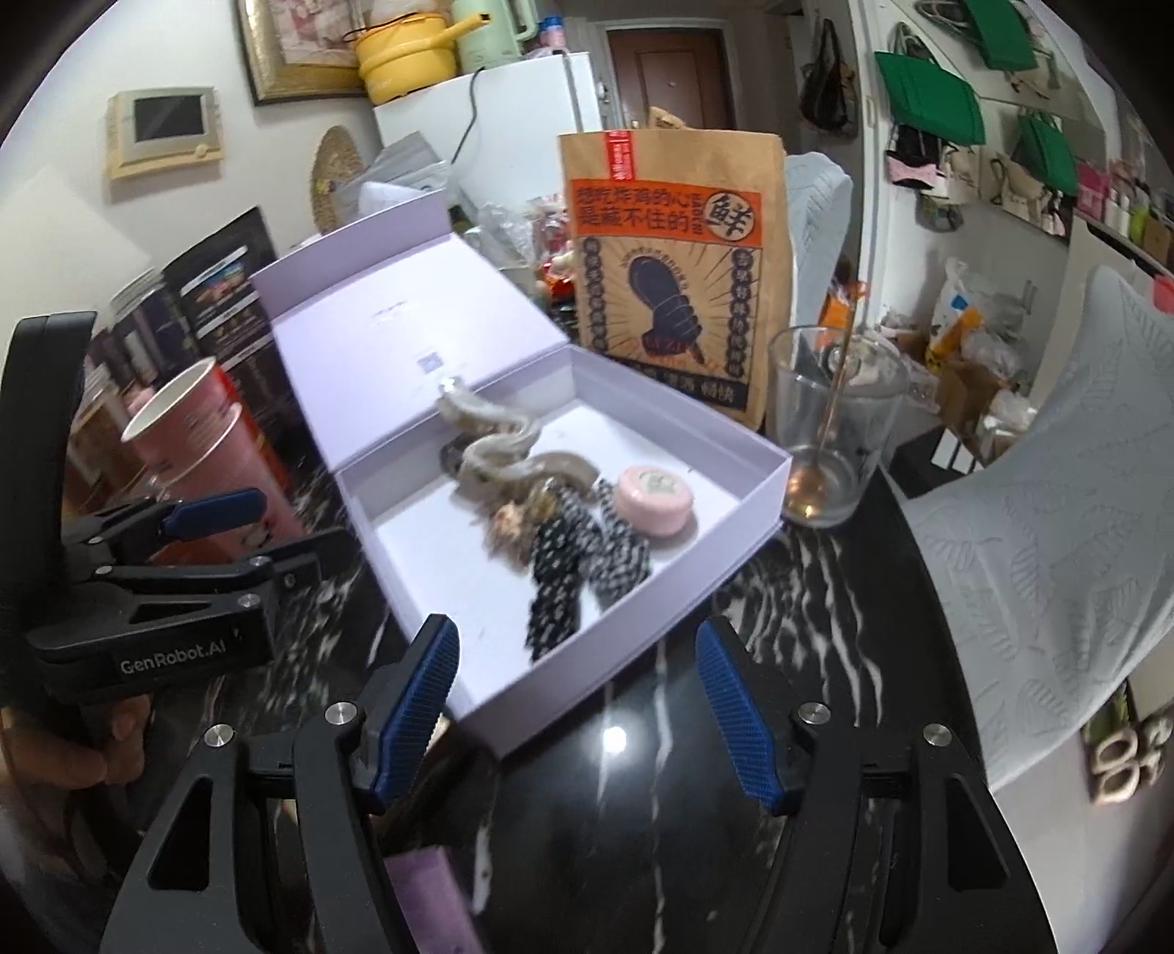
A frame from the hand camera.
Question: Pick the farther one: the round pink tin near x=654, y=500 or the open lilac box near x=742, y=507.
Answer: round pink tin

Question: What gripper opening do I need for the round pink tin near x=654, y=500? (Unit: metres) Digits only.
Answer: 0.049

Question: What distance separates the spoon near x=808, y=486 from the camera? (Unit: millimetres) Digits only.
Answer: 251

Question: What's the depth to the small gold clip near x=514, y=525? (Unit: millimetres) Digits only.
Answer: 273

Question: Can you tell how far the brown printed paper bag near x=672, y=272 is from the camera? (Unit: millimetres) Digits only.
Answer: 283

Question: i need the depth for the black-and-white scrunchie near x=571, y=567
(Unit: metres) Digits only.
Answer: 0.254

